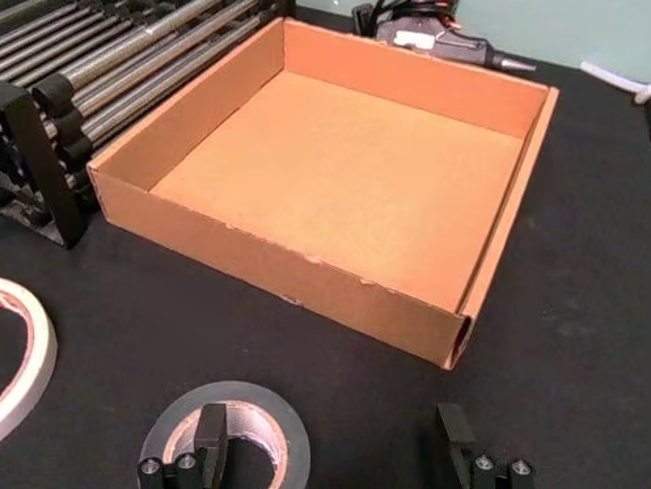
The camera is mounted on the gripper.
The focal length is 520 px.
[INFO] camera-to-spot at column 111, row 420 distance: 20.7 cm
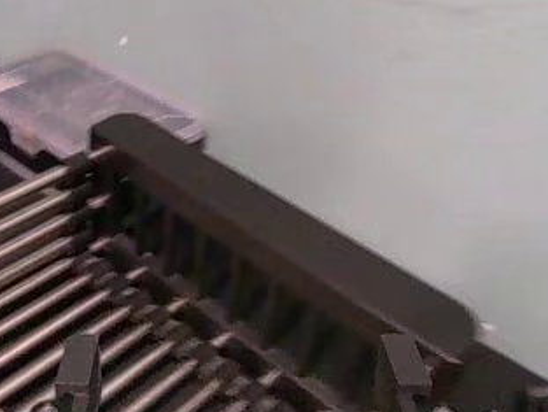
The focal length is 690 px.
[INFO] camera-to-spot at column 363, row 93 distance: 37.1 cm
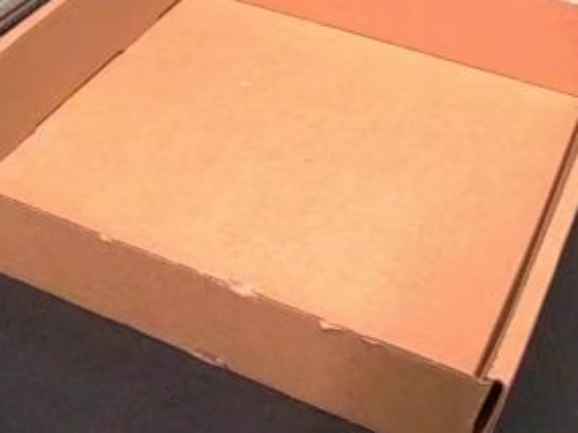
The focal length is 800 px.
[INFO] camera-to-spot at column 220, row 137 distance: 31.7 cm
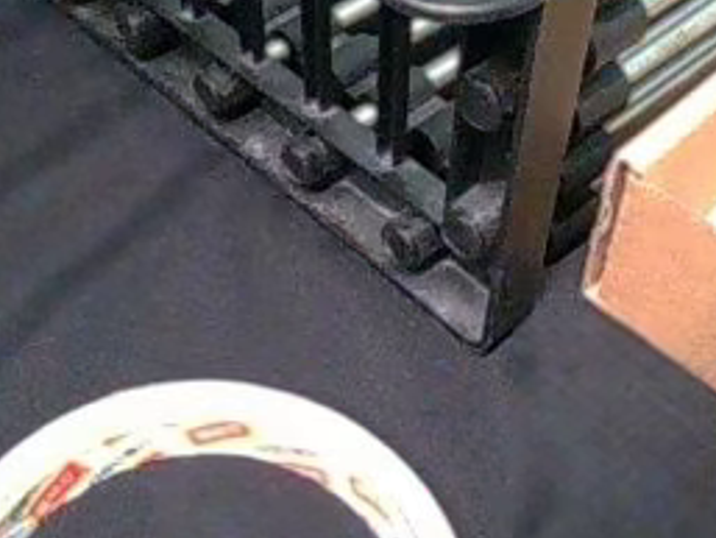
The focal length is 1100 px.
[INFO] camera-to-spot at column 257, row 316 distance: 22.8 cm
